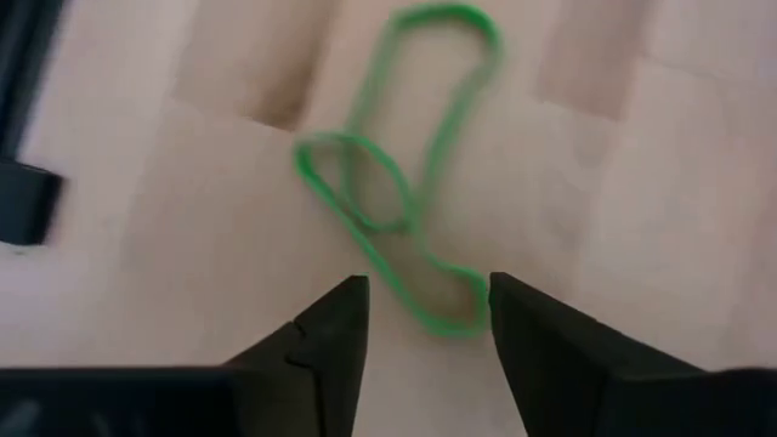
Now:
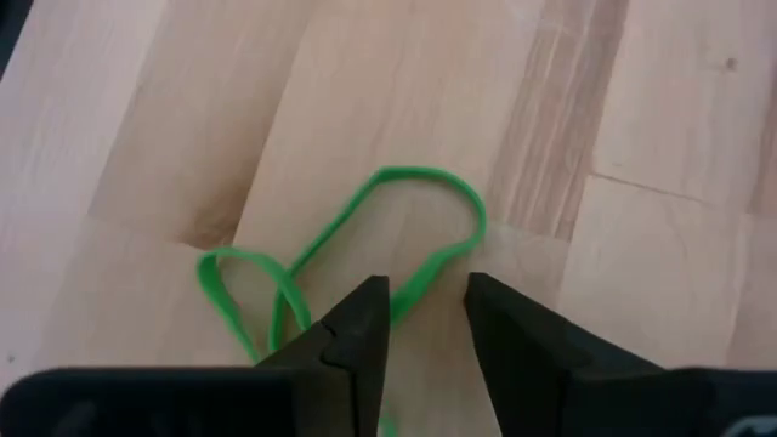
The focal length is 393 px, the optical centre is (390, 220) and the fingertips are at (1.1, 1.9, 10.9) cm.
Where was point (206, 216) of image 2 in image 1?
[277, 97]
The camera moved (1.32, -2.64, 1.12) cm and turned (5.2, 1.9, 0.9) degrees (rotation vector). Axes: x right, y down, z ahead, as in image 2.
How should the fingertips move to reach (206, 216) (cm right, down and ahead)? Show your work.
In image 1: (277, 97)
Lens distortion: small
Without the rotation = (277, 97) rotated by (-5.2, -1.9, -0.9) degrees = (264, 136)
Parallax in y = 136 - 216 = -80 px
Pixels from centre = 136 - 220 = -84 px
Depth = (focal length * move down - pixels from centre * move ahead) / parallax = (393 * (-2.64) - (-84) * 1.12) / (-80) = (-1037.52 - (-94.08)) / (-80) = -943.44 / (-80) = 11.8 cm
Right of the camera = (x - centre x) * depth / focal length = (206 - 390) * 11.8 / 393 = -5.5 cm
Down from the camera = (y - centre y) * depth / focal length = (216 - 220) * 11.8 / 393 = -0.1 cm
From the fingertips = (right, down, depth) - fingertips = (-5.5, -0.1, 11.8) - (1.1, 1.9, 10.9) = (-6.6, -2.0, 0.9) cm
Would closing now pinch that exact spot? no
